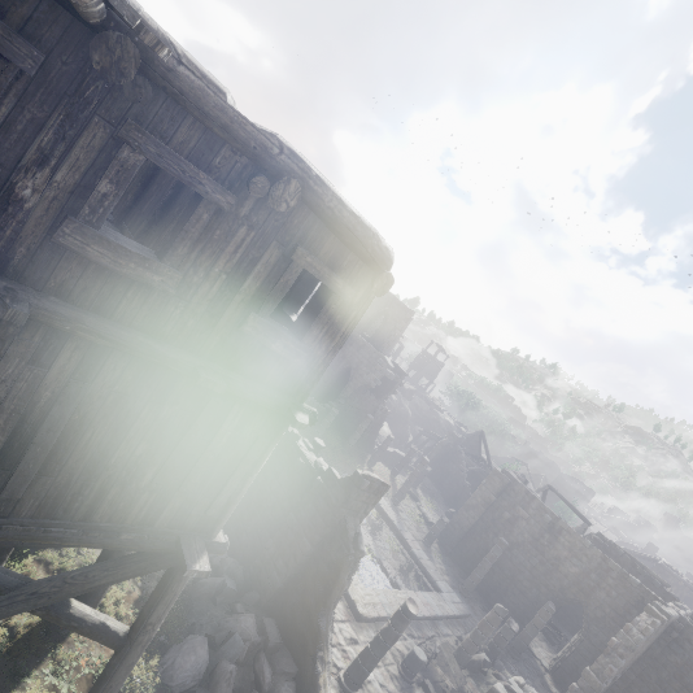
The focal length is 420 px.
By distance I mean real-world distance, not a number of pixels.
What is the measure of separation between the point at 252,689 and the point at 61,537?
25.3ft

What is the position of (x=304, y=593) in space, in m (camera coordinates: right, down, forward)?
(-1.23, 6.93, 12.08)

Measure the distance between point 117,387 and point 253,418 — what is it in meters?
2.11

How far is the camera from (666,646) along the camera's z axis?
852 inches

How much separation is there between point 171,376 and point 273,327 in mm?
1497

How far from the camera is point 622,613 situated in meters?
23.1

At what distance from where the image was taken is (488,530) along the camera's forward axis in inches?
1123

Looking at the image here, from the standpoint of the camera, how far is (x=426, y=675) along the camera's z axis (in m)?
16.6

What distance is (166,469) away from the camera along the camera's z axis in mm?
6051

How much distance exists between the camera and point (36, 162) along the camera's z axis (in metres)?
3.67

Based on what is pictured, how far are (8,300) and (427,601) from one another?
22.3 m

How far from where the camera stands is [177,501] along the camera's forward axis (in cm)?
650

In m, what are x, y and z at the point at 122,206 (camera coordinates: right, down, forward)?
(-5.80, -3.62, 10.30)

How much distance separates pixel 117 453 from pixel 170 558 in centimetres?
253

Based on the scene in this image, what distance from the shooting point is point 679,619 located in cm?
2171

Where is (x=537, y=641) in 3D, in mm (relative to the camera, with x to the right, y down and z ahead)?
(11482, 17754, 26702)

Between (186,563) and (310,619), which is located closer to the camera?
(186,563)

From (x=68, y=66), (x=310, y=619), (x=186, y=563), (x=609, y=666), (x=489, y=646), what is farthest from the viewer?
(x=489, y=646)

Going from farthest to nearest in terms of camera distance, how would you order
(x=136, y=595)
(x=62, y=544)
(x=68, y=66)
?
(x=136, y=595)
(x=62, y=544)
(x=68, y=66)

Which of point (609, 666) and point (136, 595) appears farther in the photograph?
point (609, 666)

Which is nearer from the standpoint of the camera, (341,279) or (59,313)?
(59,313)

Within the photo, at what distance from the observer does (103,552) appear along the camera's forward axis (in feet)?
29.6

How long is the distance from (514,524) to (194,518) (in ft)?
85.5
